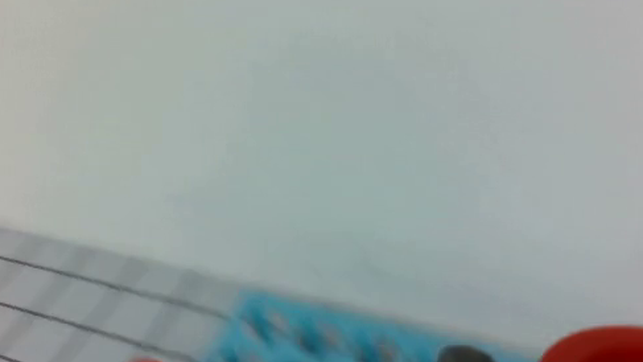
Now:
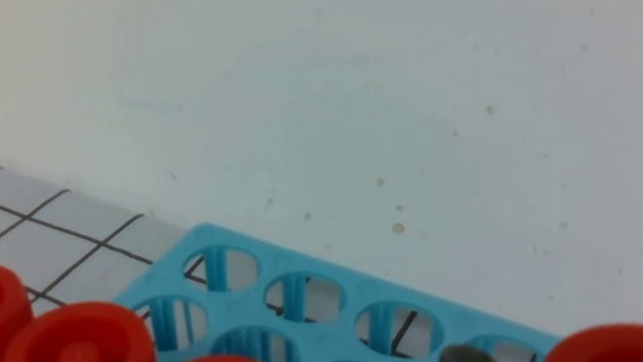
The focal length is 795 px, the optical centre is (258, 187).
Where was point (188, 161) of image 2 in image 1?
[237, 248]
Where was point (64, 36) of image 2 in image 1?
[143, 175]
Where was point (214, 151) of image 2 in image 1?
[254, 241]
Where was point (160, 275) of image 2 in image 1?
[235, 343]
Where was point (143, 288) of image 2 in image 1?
[227, 353]
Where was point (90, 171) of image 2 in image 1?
[168, 255]
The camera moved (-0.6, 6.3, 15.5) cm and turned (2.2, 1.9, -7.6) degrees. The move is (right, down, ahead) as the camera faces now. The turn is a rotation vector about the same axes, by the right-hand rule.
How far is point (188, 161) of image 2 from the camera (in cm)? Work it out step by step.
Same point in image 1: (237, 248)
Lens distortion: small
With the camera's turn undone = (237, 248) rotated by (-2.2, -1.9, 7.6) degrees = (201, 274)
Shift in y = 274 - 161 = 113 px
Pixels from centre = 274 - 187 = 87 px
Depth = (focal length × move down - pixels from centre × move ahead) / shift = (795 × 6.3 - 87 × 15.5) / 113 = (5008.5 - 1348.5) / 113 = 3660 / 113 = 32.4 cm
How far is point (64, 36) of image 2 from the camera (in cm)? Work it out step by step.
Same point in image 1: (143, 175)
Lens distortion: small
With the camera's turn undone = (143, 175) rotated by (-2.2, -1.9, 7.6) degrees = (117, 189)
Shift in y = 189 - 36 = 153 px
Pixels from centre = 189 - 187 = 2 px
Depth = (focal length × move down - pixels from centre × move ahead) / shift = (795 × 6.3 - 2 × 15.5) / 153 = (5008.5 - 31) / 153 = 4977.5 / 153 = 32.5 cm
